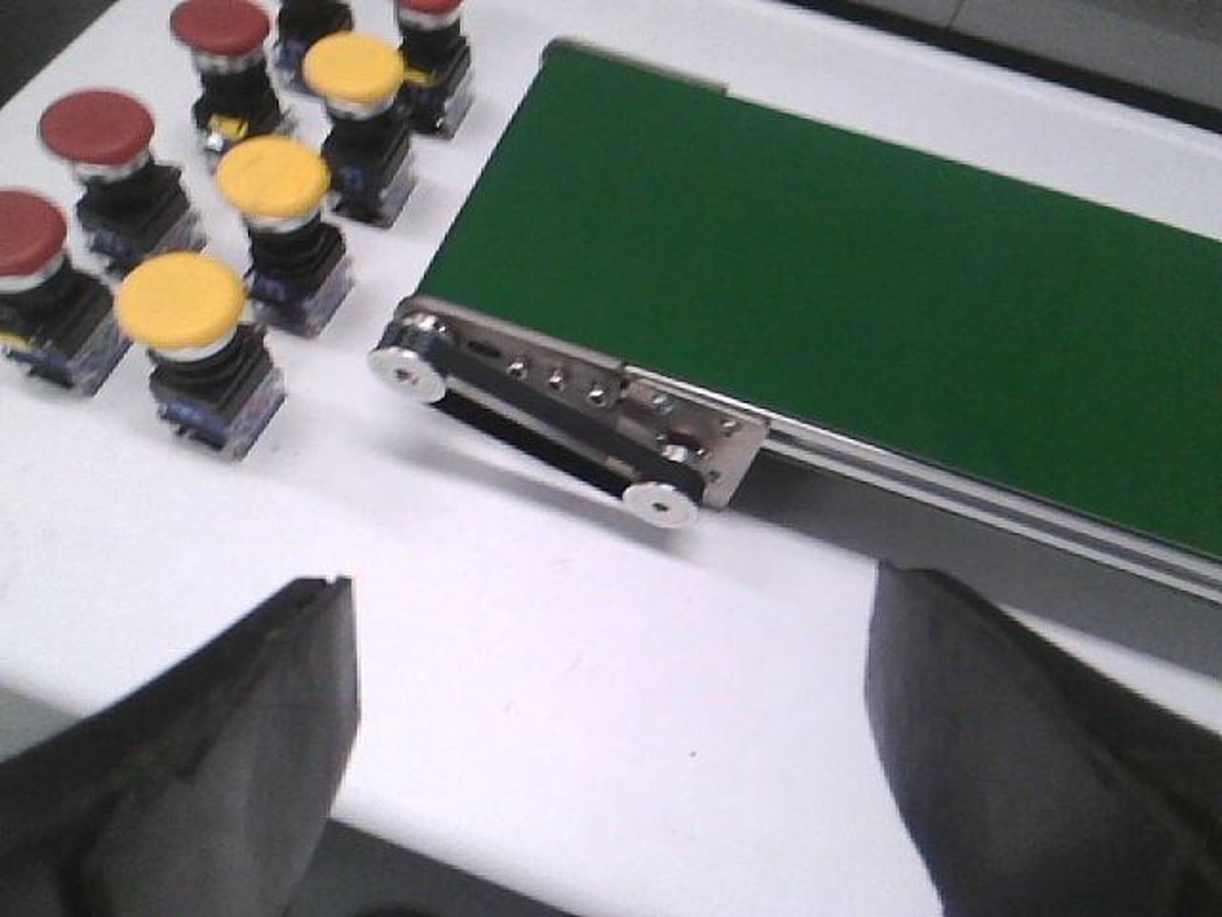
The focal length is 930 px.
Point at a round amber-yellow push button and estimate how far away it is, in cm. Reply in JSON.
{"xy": [354, 67], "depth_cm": 36.5}
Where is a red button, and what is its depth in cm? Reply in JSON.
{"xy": [31, 220], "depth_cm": 30.6}
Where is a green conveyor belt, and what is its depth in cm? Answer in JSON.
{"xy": [1007, 333], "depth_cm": 33.9}
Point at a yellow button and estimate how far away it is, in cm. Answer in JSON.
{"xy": [180, 300], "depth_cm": 29.6}
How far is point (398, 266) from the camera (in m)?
0.41
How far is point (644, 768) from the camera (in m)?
0.31
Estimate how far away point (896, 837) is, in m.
0.31
